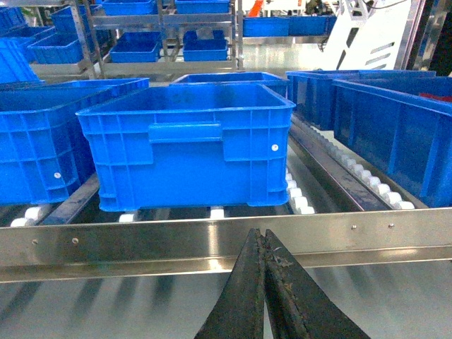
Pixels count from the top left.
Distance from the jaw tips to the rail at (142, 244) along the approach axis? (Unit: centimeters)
23.5 cm
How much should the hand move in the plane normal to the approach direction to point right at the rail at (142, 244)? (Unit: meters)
left by 0.147 m, then down by 0.232 m
